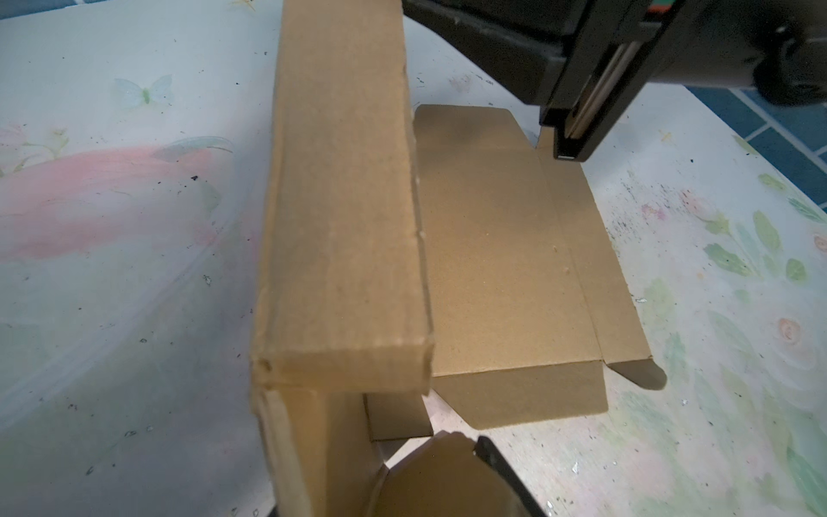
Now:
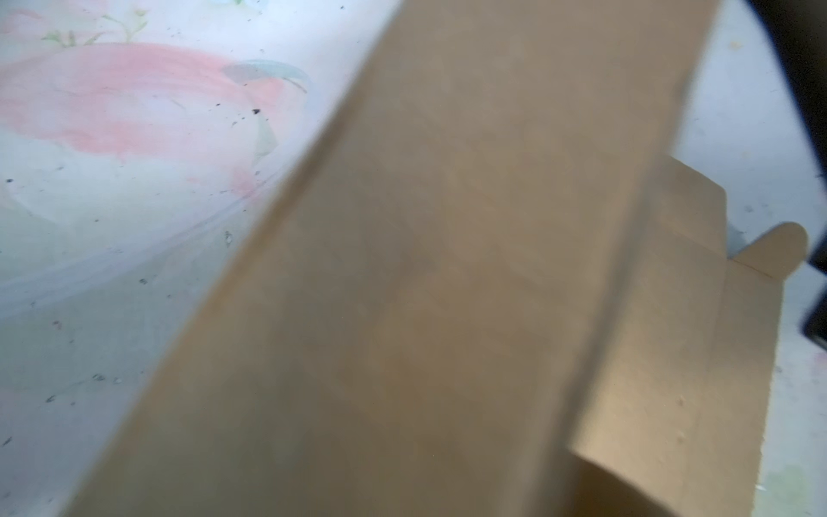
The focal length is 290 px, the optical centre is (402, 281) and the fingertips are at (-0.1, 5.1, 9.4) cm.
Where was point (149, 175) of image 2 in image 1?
[116, 255]
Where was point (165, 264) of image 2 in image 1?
[158, 319]
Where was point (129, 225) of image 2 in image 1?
[113, 301]
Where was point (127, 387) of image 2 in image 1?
[161, 429]
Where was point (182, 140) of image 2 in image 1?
[137, 219]
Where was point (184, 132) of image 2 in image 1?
[137, 212]
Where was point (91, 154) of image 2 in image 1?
[54, 257]
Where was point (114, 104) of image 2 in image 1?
[61, 210]
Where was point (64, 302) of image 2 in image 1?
[73, 385]
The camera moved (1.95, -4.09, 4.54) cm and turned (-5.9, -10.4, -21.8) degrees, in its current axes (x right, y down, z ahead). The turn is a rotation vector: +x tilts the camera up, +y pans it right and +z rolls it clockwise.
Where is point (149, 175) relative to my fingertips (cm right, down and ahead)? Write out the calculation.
Match in image 1: (116, 255)
Lens distortion: small
Without the rotation = (116, 255) rotated by (5.9, 10.4, 21.8) degrees = (228, 146)
Disparity in x = 228 − 149 = 79 px
Pixels from centre = 228 − 402 = -174 px
Depth = (focal length × move right − pixels from centre × move ahead) ÷ disparity = (290 × 1.95 − (-174) × 4.54) ÷ 79 = (565.5 − (-789.96)) ÷ 79 = 1355.46 ÷ 79 = 17.2 cm
Right of the camera ≈ -15.0 cm
Down from the camera ≈ -6.0 cm
From the fingertips = (right, down, depth) − fingertips = (-15.0, -6.0, 17.2) − (-0.1, 5.1, 9.4) = (-14.9, -11.1, 7.8) cm
Between the fingers? no
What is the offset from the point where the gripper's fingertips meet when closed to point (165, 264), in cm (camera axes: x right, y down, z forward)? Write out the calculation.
Match in image 1: (158, 319)
Lens distortion: small
Without the rotation = (158, 319) rotated by (5.9, 10.4, 21.8) degrees = (243, 213)
Disparity in x = 243 − 165 = 78 px
Pixels from centre = 243 − 402 = -159 px
Depth = (focal length × move right − pixels from centre × move ahead) ÷ disparity = (290 × 1.95 − (-159) × 4.54) ÷ 78 = (565.5 − (-721.86)) ÷ 78 = 1287.36 ÷ 78 = 16.5 cm
Right of the camera = (x − centre x) × depth ÷ focal length = (165 − 402) × 16.5 ÷ 290 = -13.5 cm
Down from the camera = (y − centre y) × depth ÷ focal length = (264 − 281) × 16.5 ÷ 290 = -1.0 cm
From the fingertips = (right, down, depth) − fingertips = (-13.5, -1.0, 16.5) − (-0.1, 5.1, 9.4) = (-13.4, -6.1, 7.1) cm
Between the fingers? no
